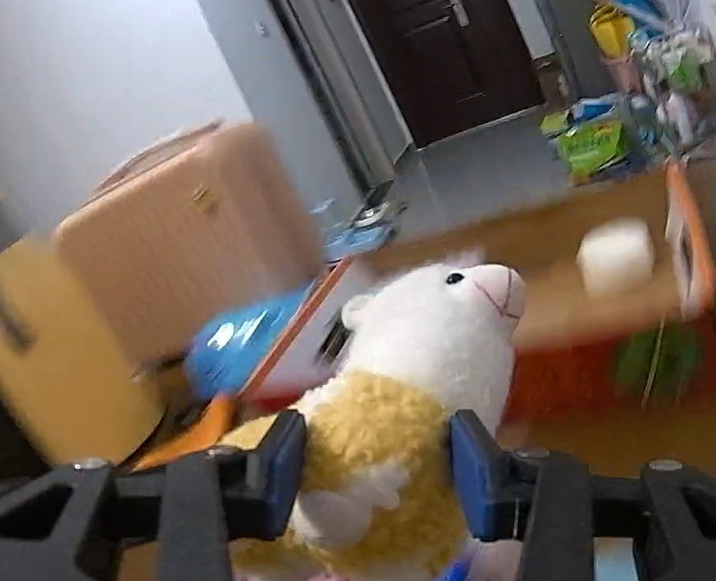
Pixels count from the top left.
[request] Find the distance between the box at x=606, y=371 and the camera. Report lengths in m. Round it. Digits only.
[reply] 0.3
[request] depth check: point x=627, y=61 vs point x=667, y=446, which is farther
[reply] point x=627, y=61
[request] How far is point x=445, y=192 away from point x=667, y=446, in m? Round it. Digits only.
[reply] 3.3
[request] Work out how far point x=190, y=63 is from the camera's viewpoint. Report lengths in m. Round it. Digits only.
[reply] 2.8
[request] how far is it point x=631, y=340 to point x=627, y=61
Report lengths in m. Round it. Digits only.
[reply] 2.5
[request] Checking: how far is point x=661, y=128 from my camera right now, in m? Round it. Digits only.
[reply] 2.0
